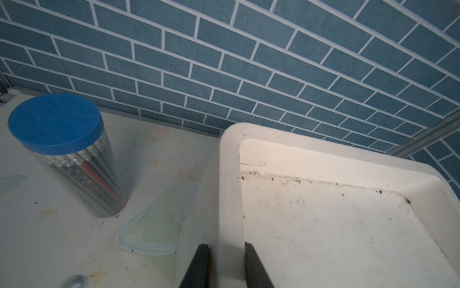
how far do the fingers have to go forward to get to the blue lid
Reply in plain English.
The fingertips would come level with the blue lid after a forward move of 9.0 cm.
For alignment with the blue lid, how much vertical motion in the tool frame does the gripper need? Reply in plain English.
Viewed through the wrist-mounted camera, the blue lid is displaced vertically from the gripper's boresight by 4.2 cm up.
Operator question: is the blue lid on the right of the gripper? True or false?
False
